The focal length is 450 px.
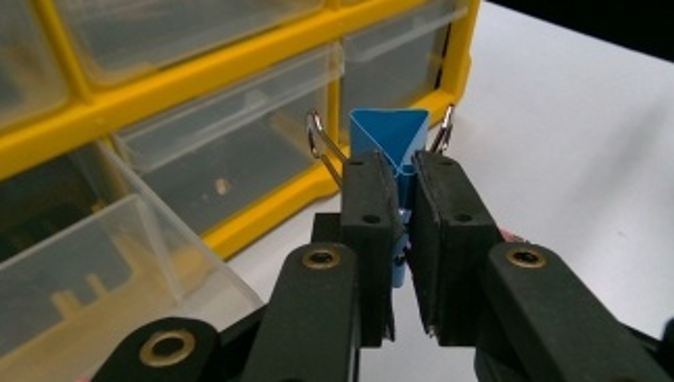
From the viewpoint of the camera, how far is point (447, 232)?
0.258ft

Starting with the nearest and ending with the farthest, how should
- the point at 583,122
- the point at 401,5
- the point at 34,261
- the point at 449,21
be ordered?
the point at 34,261
the point at 401,5
the point at 449,21
the point at 583,122

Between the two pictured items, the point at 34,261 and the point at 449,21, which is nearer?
the point at 34,261

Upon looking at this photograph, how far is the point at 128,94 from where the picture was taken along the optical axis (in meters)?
0.170

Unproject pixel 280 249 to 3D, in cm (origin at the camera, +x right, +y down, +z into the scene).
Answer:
(-3.2, 3.4, 26.8)

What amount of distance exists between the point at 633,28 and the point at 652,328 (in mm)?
620

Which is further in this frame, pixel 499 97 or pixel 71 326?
pixel 499 97

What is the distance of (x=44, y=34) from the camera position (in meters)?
0.145

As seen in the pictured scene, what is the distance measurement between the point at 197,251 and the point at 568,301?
111mm

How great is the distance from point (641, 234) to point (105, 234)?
0.302 m

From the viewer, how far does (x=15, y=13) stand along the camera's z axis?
13.8cm

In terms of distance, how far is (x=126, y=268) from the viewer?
17.6 centimetres

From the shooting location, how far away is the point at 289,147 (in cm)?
25.8

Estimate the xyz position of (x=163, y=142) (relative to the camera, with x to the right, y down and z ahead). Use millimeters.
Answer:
(-68, -19, 184)

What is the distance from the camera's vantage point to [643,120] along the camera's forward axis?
0.373 metres

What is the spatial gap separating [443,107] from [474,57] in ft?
0.445

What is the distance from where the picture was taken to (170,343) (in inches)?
2.50

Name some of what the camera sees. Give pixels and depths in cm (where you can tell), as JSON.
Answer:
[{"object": "clear drawer", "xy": [61, 305]}, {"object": "blue binder clip", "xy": [389, 136], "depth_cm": 15.6}]
